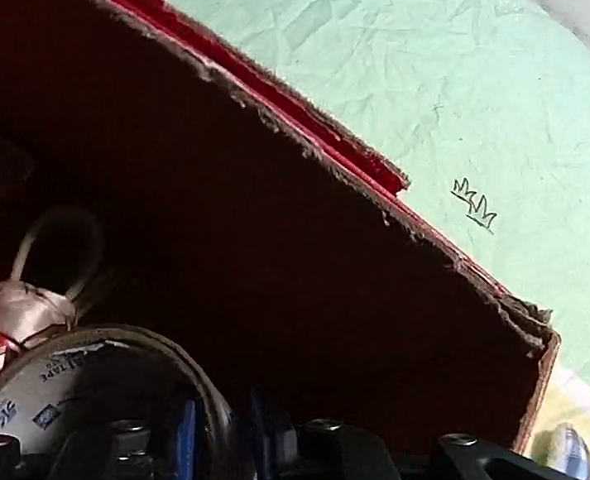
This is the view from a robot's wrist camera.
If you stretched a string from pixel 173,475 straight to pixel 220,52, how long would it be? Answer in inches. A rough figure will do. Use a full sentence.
The estimated distance from pixel 220,52 to pixel 173,475 is 3 inches.

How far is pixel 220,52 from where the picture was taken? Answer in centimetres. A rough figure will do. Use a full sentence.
From the lens, pixel 220,52 is about 13 centimetres away.

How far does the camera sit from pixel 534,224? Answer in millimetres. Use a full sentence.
Pixel 534,224 is at a depth of 342 millimetres.

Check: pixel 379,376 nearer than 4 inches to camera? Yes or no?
no

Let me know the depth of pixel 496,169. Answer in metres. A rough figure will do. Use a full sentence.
The distance between the lens and pixel 496,169 is 0.35 metres.

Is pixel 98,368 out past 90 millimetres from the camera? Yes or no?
yes

